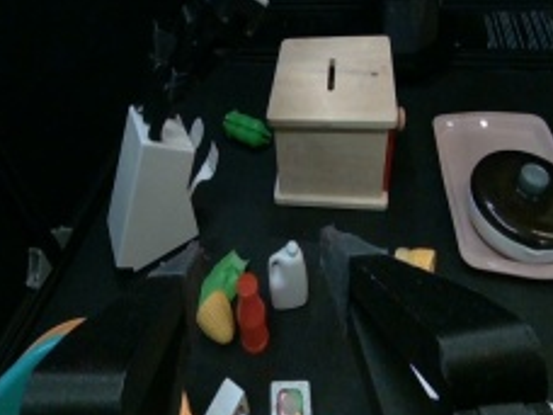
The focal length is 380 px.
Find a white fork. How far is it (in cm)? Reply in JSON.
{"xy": [207, 168], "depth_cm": 47.8}
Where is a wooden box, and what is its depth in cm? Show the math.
Pixel: (333, 112)
Endpoints: (270, 122), (396, 122)
Size in the image = 396 − 270 = 126 px
True size ≈ 14.6 cm
Distance from the camera = focal length × true size ÷ size in the image = 380 × 14.6 ÷ 126 = 44.0 cm
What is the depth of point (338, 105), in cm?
45.7
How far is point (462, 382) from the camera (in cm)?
7.1
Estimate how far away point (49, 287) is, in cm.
49.1
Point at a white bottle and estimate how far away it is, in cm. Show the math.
Pixel: (284, 268)
Endpoints: (270, 275), (306, 275)
Size in the image = 306 − 270 = 36 px
True size ≈ 3.9 cm
Distance from the camera = focal length × true size ÷ size in the image = 380 × 3.9 ÷ 36 = 41.2 cm
